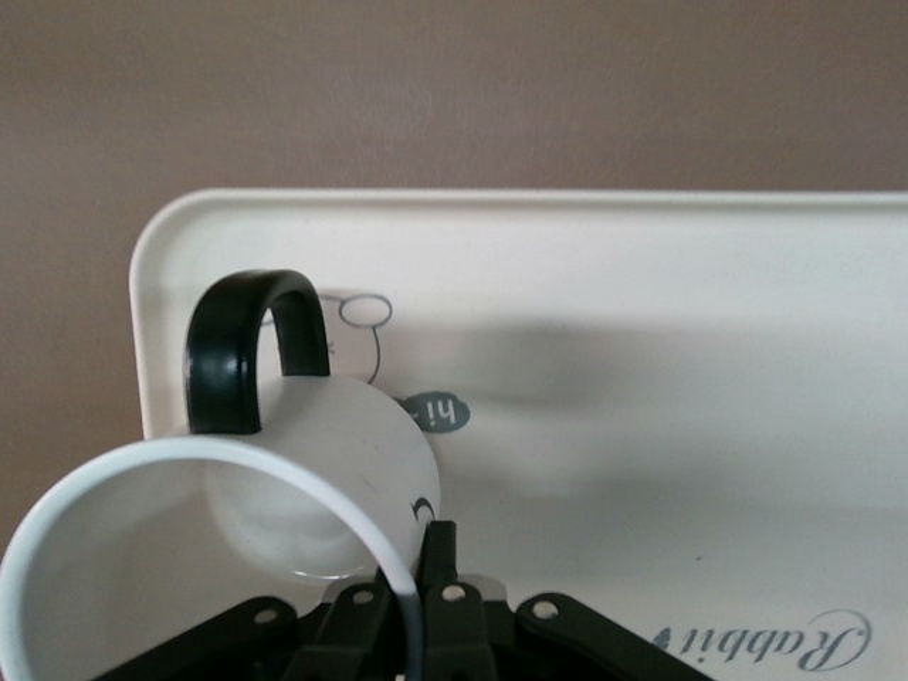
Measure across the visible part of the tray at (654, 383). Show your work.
True span ≈ 15.7 cm
Edges: (518, 602), (521, 192)
Span in pixels = sqrt((521 - 518)^2 + (602 - 192)^2) = 410 px
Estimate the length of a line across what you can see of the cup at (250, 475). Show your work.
True span ≈ 9.7 cm
Edges: (67, 475), (437, 475)
Span in pixels = 437 - 67 = 370 px
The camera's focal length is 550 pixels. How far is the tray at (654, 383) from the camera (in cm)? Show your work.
Distance from the camera = focal length * true span / span in pixels = 550 * 15.7 / 410 = 21.1 cm
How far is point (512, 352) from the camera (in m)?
0.201
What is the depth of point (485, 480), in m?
0.209
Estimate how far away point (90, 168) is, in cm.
19.7
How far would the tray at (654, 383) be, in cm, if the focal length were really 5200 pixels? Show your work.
Distance from the camera = focal length * true span / span in pixels = 5200 * 15.7 / 410 = 199.1 cm
